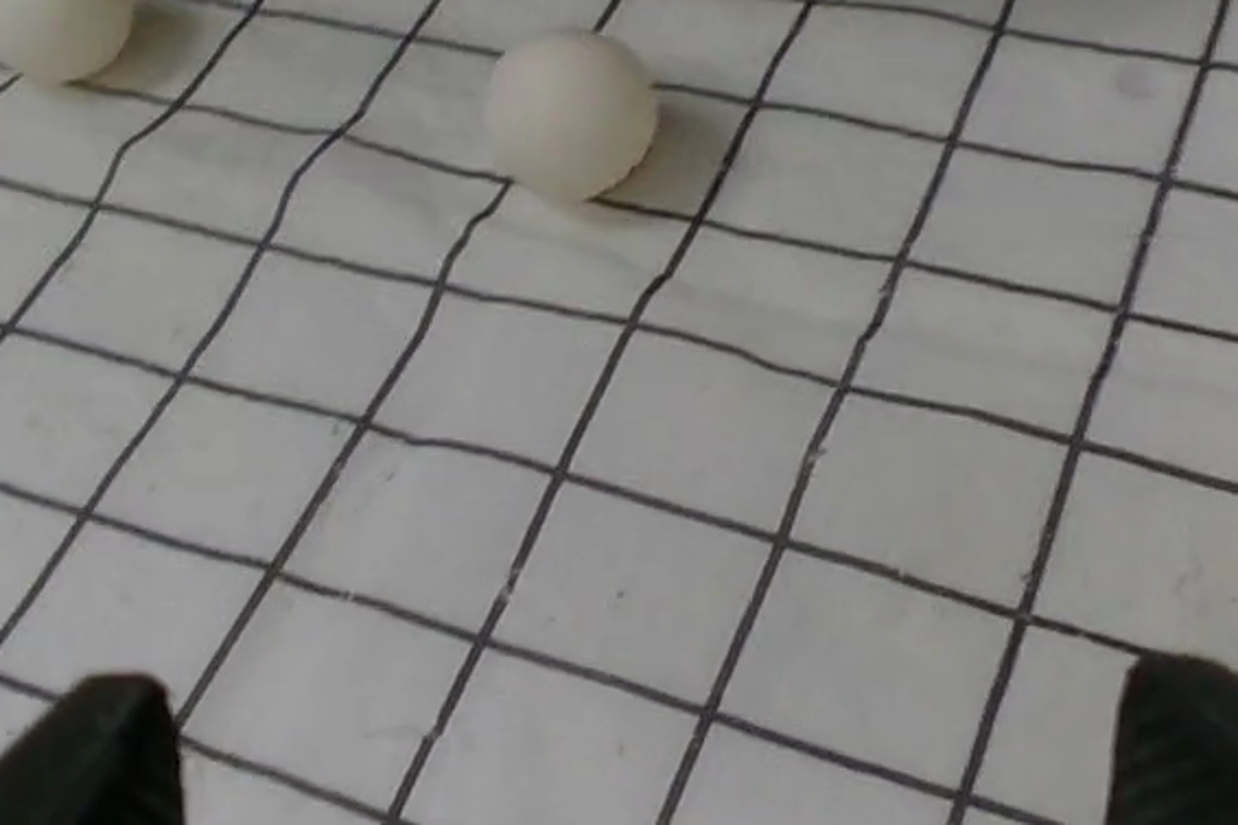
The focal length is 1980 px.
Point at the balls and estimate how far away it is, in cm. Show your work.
Location: (567, 110)
Endpoints: (493, 72), (646, 157)
Size in pixels = sqrt((646 - 493)**2 + (157 - 72)**2) = 175 px
True size ~ 3.9 cm
Depth = focal length * true size / size in pixels = 1980 * 3.9 / 175 = 44.1 cm
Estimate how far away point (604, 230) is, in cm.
45.4
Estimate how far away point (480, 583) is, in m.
0.396
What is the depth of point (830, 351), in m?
0.418
